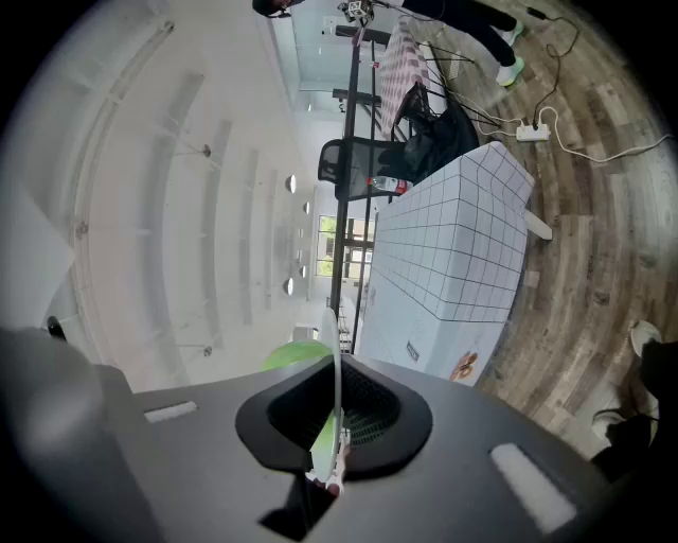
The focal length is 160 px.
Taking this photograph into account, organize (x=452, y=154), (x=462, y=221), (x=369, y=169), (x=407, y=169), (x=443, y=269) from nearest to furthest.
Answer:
(x=462, y=221) < (x=443, y=269) < (x=452, y=154) < (x=407, y=169) < (x=369, y=169)

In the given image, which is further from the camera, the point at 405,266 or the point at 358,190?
the point at 358,190

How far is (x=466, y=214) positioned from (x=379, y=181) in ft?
1.529

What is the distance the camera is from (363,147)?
914 millimetres

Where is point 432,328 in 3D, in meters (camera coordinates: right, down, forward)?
(0.258, 0.149, 0.398)

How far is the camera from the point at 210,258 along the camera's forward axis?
9.353 ft

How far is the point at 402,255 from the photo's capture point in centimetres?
64.1

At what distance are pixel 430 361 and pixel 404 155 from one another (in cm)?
96.2

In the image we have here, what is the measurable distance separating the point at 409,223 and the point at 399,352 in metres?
0.512

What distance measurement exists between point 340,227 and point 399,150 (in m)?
0.677

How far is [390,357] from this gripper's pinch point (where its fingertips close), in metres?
0.675

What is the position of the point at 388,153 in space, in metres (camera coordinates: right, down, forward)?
(0.319, -0.802, 0.885)

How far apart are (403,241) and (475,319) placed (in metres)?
0.399

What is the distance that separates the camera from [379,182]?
673 mm

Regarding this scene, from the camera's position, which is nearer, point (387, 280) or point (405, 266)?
point (405, 266)

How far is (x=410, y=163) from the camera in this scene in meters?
0.704

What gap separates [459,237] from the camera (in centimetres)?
33.2

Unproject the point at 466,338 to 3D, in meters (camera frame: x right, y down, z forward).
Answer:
(0.375, 0.189, 0.382)

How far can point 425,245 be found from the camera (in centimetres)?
47.3

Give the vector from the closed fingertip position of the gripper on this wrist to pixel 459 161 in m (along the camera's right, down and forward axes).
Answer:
(0.313, -0.343, 0.196)

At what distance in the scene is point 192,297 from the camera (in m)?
2.422

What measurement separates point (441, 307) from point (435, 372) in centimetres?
21.4

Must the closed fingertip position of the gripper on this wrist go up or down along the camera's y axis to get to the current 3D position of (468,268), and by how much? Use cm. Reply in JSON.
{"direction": "up", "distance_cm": 6.8}

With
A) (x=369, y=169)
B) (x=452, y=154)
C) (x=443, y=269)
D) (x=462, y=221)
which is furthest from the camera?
(x=369, y=169)

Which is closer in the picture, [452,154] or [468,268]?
[468,268]

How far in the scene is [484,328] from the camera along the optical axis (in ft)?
1.259
